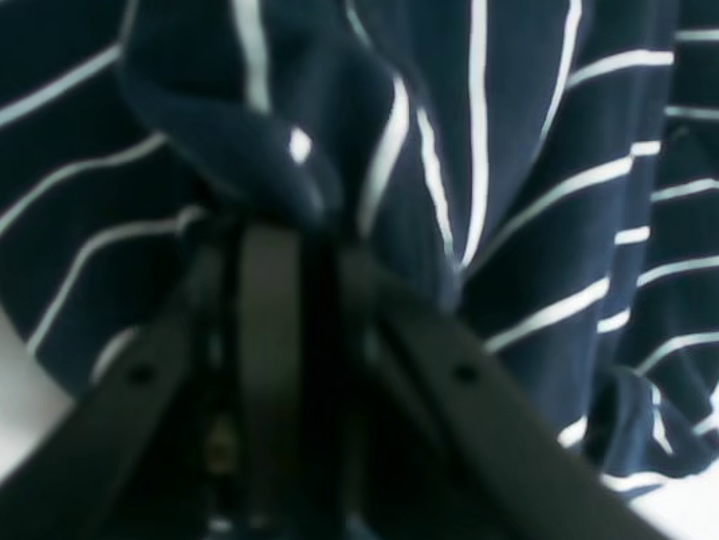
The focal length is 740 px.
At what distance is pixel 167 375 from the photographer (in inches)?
3.31

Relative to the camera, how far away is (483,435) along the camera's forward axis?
0.243 ft

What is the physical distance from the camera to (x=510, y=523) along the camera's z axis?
6.3 cm

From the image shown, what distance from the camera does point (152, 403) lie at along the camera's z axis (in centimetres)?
7.9

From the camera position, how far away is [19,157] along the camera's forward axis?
15.3 cm

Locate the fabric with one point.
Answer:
[50, 87]

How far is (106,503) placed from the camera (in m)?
0.064

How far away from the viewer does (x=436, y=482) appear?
0.252ft

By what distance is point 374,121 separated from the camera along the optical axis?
110 millimetres
